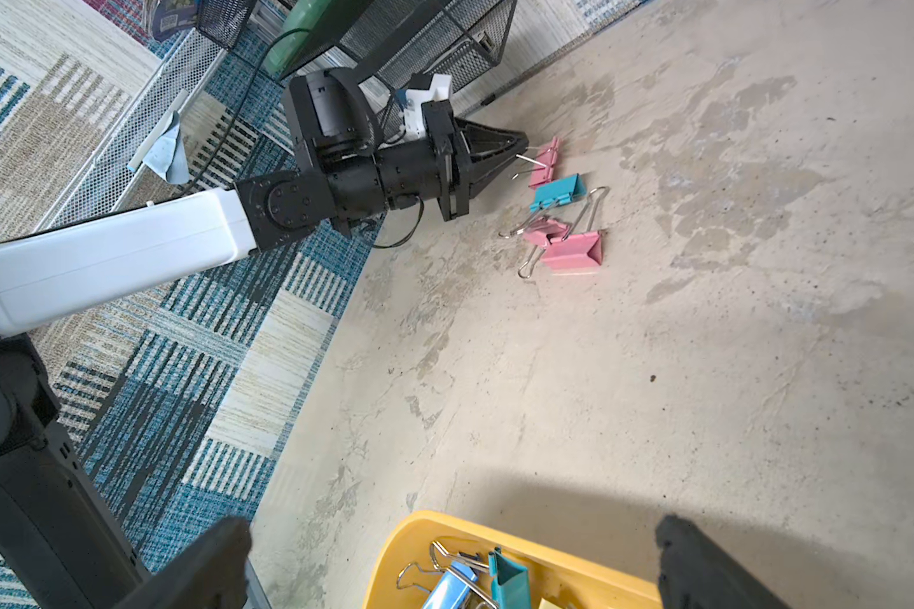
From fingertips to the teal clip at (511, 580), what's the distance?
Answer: I'd put it at 17.9 cm.
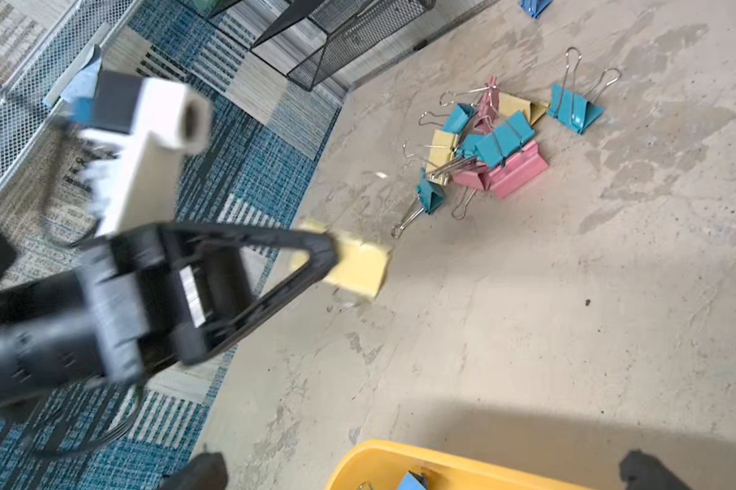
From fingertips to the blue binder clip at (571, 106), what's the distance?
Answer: I'd put it at 32.8 cm.
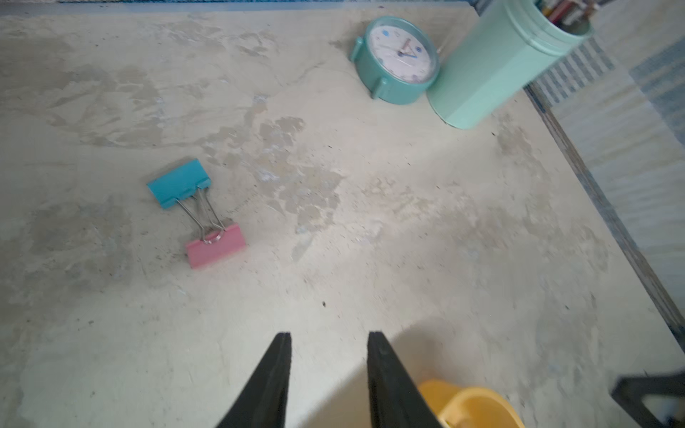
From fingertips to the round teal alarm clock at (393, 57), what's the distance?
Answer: I'd put it at 37.0 cm.
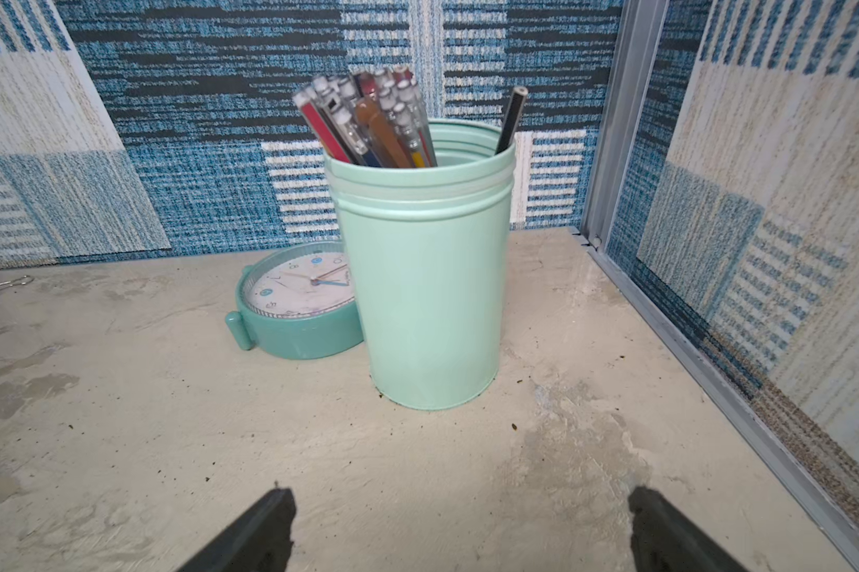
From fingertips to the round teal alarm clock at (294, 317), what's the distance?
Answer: I'd put it at 22.9 cm.
